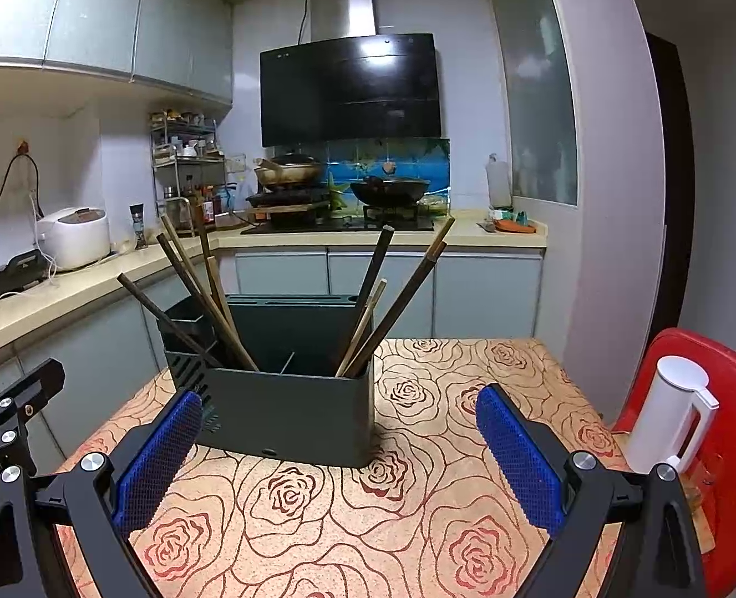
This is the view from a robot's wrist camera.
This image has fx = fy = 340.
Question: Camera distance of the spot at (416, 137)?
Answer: Depth: 141.1 centimetres.

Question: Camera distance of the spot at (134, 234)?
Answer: Depth: 114.5 centimetres.

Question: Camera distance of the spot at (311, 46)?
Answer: Depth: 128.8 centimetres.

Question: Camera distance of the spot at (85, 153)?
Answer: Depth: 93.3 centimetres.

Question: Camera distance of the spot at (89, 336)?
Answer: Depth: 63.0 centimetres.

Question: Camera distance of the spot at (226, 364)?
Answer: Depth: 32.3 centimetres.

